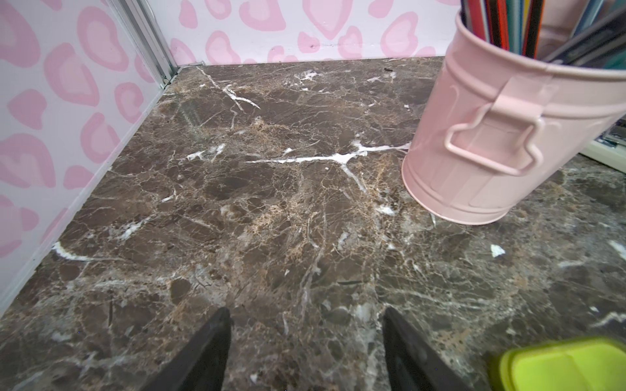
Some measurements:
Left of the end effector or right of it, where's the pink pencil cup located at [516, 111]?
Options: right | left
right
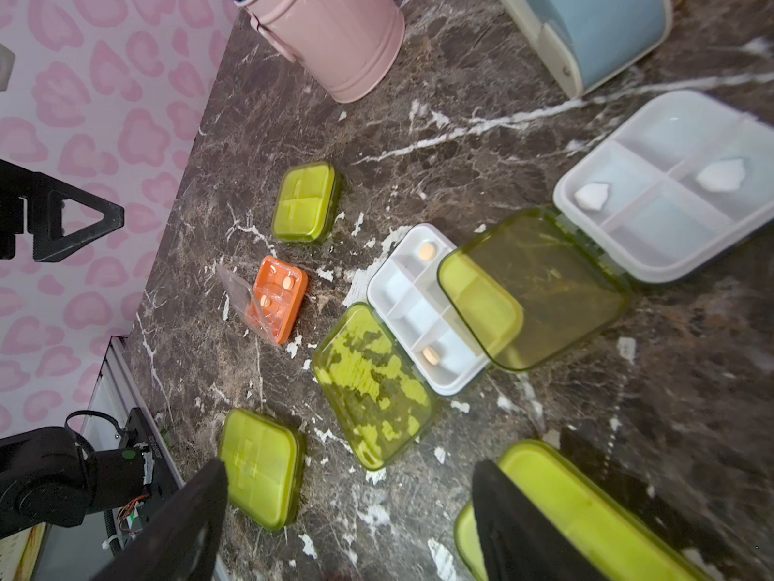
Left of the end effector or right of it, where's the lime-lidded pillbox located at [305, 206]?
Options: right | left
left
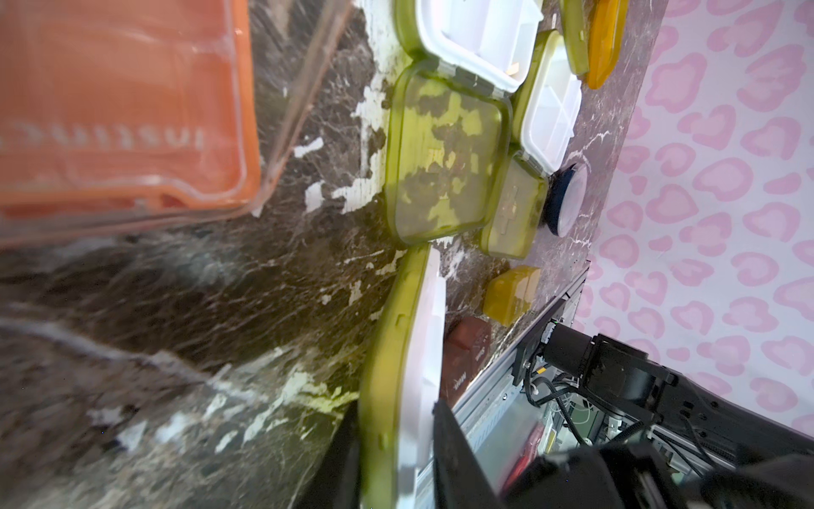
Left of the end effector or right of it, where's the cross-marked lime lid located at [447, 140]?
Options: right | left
right
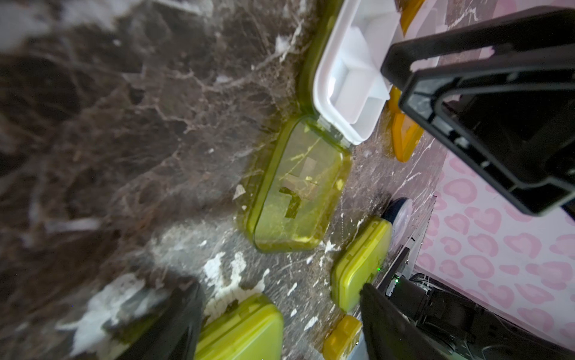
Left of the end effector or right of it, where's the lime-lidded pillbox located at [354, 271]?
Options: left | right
right
